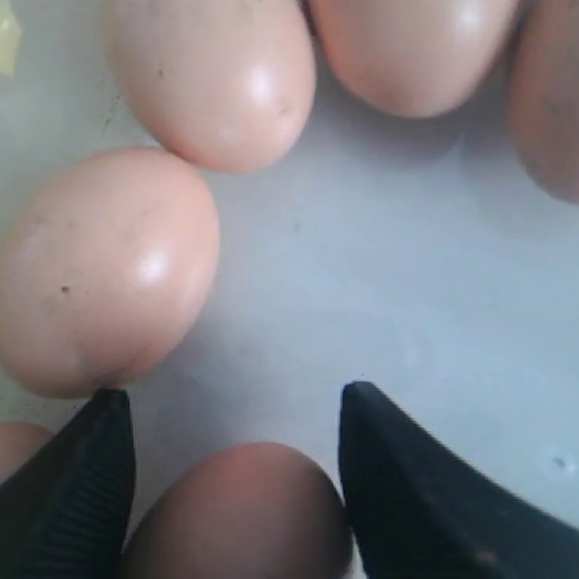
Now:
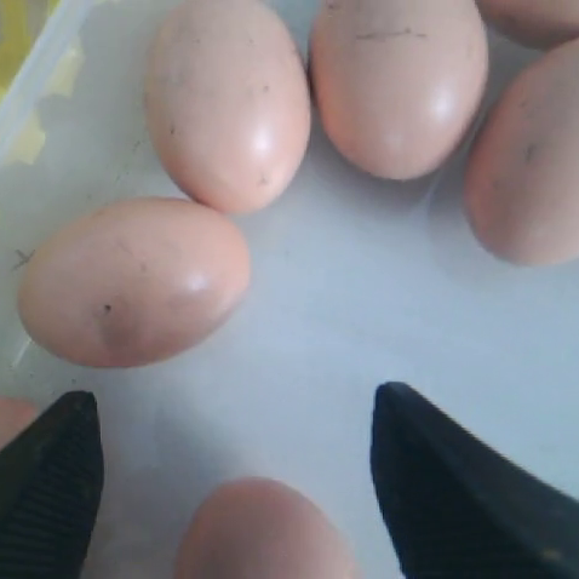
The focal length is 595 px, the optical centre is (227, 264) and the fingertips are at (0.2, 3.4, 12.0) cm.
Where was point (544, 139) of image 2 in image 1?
out of view
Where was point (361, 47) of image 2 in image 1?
out of view
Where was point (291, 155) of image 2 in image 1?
[298, 91]
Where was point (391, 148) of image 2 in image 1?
[413, 79]
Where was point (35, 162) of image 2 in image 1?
out of view
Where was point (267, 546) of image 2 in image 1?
out of view
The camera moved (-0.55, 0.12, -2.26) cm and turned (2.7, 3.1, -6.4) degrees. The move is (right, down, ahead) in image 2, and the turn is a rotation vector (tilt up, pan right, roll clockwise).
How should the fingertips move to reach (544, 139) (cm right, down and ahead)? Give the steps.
Same point in image 1: out of view, so can't triangulate
Depth: about 13.2 cm
Right of the camera: about 6.9 cm
Down from the camera: about -2.7 cm
From the fingertips = (right, down, depth) - fingertips = (6.9, -2.7, 13.2) - (0.2, 3.4, 12.0) = (6.7, -6.1, 1.2) cm
Would closing now pinch that exact spot? no
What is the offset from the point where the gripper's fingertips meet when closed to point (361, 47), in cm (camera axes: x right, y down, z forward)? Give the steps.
Same point in image 1: out of view, so can't triangulate
Depth: about 13.9 cm
Right of the camera = (x - centre x) * depth / focal length = (361 - 227) * 13.9 / 595 = 3.1 cm
Down from the camera = (y - centre y) * depth / focal length = (47 - 264) * 13.9 / 595 = -5.1 cm
From the fingertips = (right, down, depth) - fingertips = (3.1, -5.1, 13.9) - (0.2, 3.4, 12.0) = (2.9, -8.5, 1.9) cm
Would closing now pinch that exact spot? no
